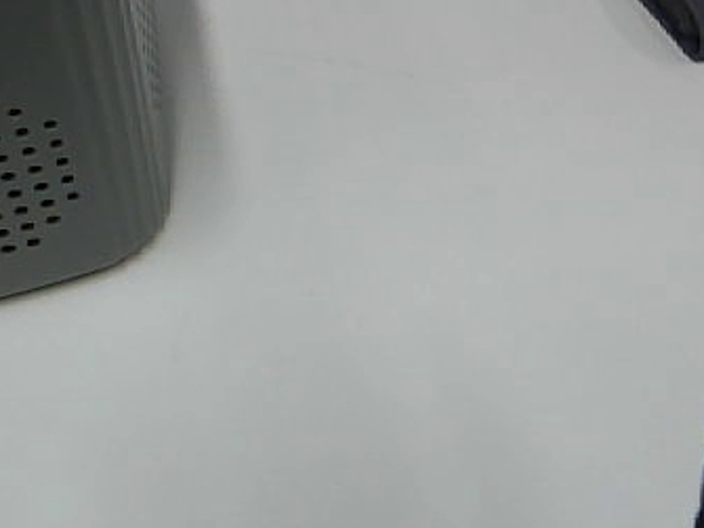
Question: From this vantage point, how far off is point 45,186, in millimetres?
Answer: Around 380 millimetres

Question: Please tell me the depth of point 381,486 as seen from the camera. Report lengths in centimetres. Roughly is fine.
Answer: Around 38 centimetres

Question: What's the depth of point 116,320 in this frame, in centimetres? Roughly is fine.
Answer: Around 42 centimetres

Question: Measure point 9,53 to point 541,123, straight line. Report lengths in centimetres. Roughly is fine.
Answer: Around 26 centimetres

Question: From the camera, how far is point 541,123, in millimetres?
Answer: Around 487 millimetres

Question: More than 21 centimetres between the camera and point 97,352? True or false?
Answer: True

